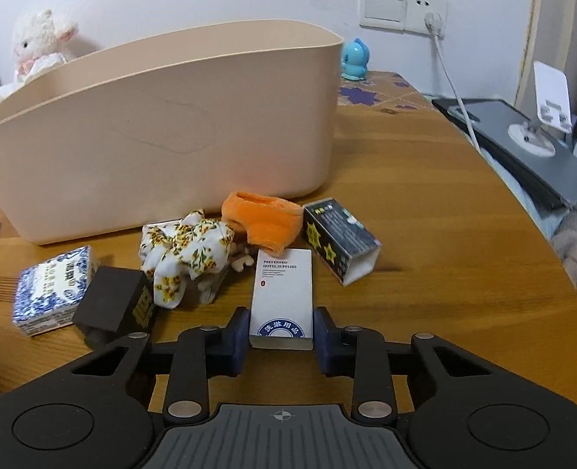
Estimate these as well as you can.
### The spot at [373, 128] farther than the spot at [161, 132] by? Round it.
0.18 m

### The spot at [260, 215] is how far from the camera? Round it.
0.19 m

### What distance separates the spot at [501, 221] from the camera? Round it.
0.23 m

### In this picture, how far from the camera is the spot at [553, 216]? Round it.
0.36 m

